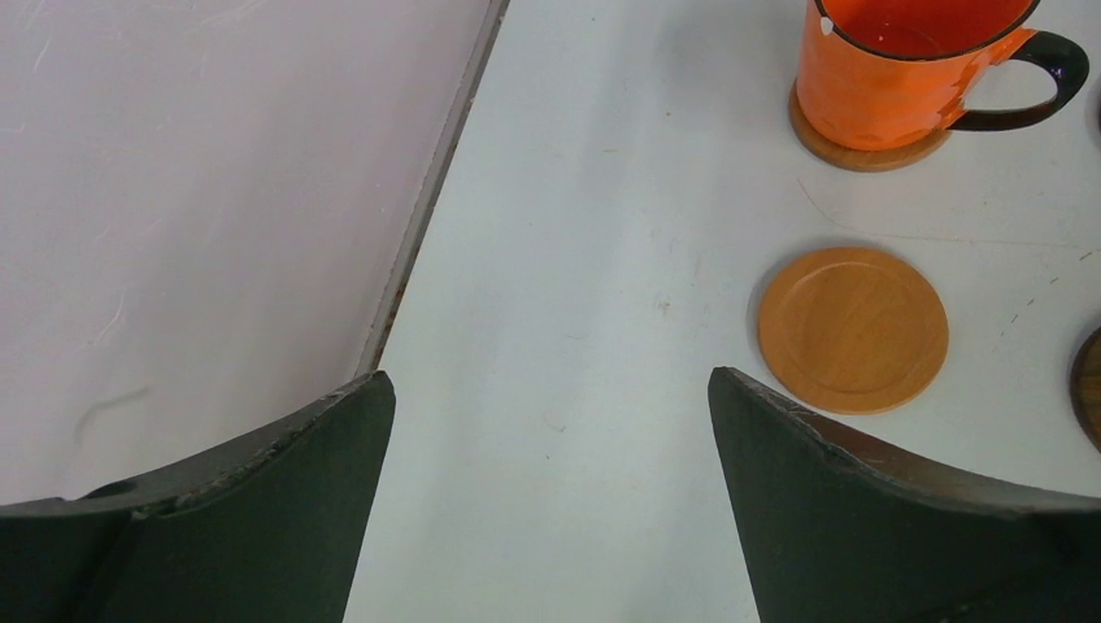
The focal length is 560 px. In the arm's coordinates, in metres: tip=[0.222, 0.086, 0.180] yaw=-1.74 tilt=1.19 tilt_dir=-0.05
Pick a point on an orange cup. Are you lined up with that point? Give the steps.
Orange cup: pixel (896, 57)
Spot straight below the gripper: (644, 437)
Error right in the image ≈ 0.126 m
Error up in the image ≈ 0.144 m
Image right, in the arm's axes = (cos(yaw), sin(yaw)) = (cos(-1.74), sin(-1.74)) = (-0.168, -0.986)
Image up, in the arm's axes = (-sin(yaw), cos(yaw)) = (0.986, -0.168)
Move = error right × image right + error up × image up = 0.126 × (-0.168, -0.986) + 0.144 × (0.986, -0.168) = (0.121, -0.148) m
Goal = tip + move = (0.222, 0.086) + (0.121, -0.148) = (0.343, -0.062) m
Length of the move = √(0.121² + (-0.148)²) = 0.191 m
Lined up (within 0.02 m)? 0.191 ≥ 0.02, so no
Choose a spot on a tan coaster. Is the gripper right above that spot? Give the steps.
Tan coaster: pixel (851, 317)
Spot straight below the gripper: (644, 437)
Error right in the image ≈ 0.112 m
Error up in the image ≈ 0.058 m
Image right, in the arm's axes = (cos(yaw), sin(yaw)) = (cos(-1.74), sin(-1.74)) = (-0.168, -0.986)
Image up, in the arm's axes = (-sin(yaw), cos(yaw)) = (0.986, -0.168)
Move = error right × image right + error up × image up = 0.112 × (-0.168, -0.986) + 0.058 × (0.986, -0.168) = (0.038, -0.120) m
Goal = tip + move = (0.222, 0.086) + (0.038, -0.120) = (0.260, -0.034) m
Length of the move = √(0.038² + (-0.120)²) = 0.126 m
Lined up (within 0.02 m)? 0.126 ≥ 0.02, so no
